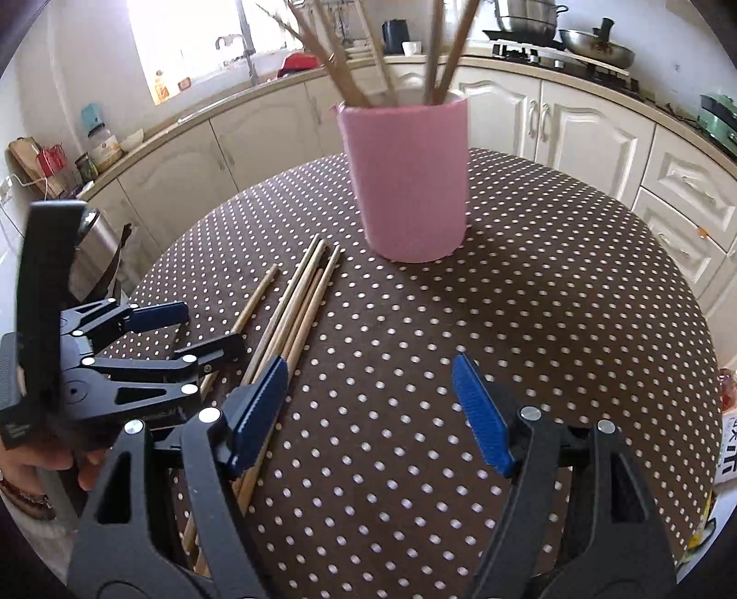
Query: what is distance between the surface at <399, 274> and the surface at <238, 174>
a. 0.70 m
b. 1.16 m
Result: b.
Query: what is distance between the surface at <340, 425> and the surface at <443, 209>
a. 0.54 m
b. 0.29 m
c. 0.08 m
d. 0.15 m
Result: d.
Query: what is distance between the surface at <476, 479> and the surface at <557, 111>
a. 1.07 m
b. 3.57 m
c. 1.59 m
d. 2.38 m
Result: a.
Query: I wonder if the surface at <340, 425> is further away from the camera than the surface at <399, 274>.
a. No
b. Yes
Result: a.
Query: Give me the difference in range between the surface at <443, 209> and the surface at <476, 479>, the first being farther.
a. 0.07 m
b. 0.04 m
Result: a.
